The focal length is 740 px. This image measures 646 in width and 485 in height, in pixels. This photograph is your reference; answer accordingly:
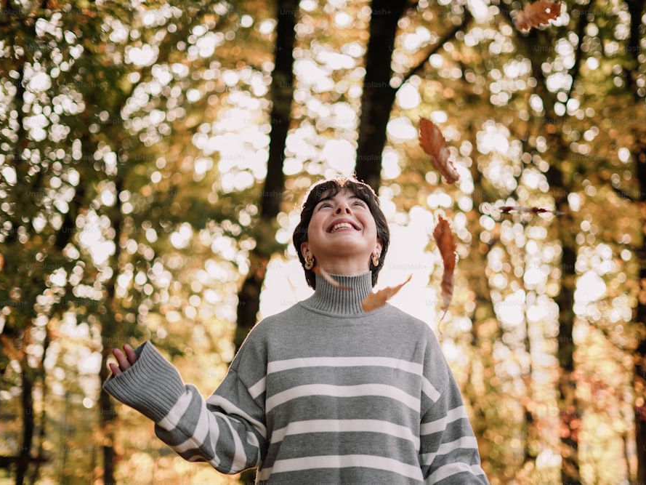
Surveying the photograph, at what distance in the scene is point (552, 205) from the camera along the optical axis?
345 inches

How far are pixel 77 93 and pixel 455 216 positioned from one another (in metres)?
5.41

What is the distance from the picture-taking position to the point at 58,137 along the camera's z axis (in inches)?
202

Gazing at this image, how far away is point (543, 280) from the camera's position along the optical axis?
10.3m

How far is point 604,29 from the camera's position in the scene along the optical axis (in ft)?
25.1

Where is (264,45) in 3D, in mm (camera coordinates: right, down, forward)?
(-661, -2241, 8403)

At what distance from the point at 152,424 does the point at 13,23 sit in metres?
8.60

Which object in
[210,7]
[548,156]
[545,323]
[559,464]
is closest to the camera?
[210,7]

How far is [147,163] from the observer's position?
6693mm

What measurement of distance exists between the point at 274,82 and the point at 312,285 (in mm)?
4483

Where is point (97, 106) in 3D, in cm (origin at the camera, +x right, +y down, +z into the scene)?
(-164, -99, 539)

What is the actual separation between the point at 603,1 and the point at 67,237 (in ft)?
19.9

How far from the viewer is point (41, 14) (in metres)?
3.91

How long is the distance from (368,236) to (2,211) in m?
2.92

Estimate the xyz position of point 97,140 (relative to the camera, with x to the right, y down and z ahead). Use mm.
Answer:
(-1726, -780, 5683)

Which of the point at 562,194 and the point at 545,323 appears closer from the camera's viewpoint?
the point at 562,194

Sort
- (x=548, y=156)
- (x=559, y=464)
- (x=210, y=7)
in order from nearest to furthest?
(x=210, y=7) → (x=548, y=156) → (x=559, y=464)

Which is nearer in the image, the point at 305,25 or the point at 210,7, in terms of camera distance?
the point at 210,7

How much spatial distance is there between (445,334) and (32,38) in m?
7.93

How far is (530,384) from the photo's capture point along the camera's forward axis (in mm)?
8755

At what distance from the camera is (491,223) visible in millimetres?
9207

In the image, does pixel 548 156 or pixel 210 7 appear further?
pixel 548 156

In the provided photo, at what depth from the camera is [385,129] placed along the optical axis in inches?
254
